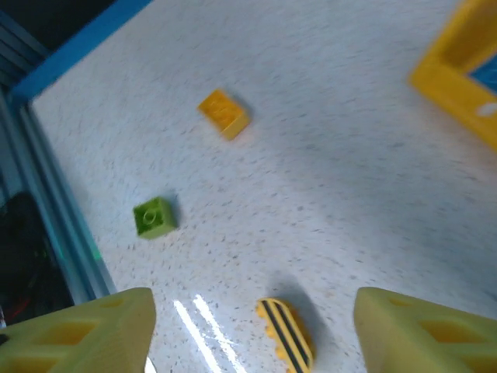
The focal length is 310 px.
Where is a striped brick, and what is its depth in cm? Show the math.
Position in the image: (286, 335)
Endpoints: (275, 340), (304, 326)
Apparent span = sqrt((304 - 275)^2 + (340 - 326)^2) = 32 px
Physical span: about 2.4 cm
Depth = focal length * physical span / apparent span = 310 * 2.4 / 32 = 23.2 cm
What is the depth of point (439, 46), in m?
0.232
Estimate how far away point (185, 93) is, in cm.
36.1
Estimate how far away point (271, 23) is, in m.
0.359
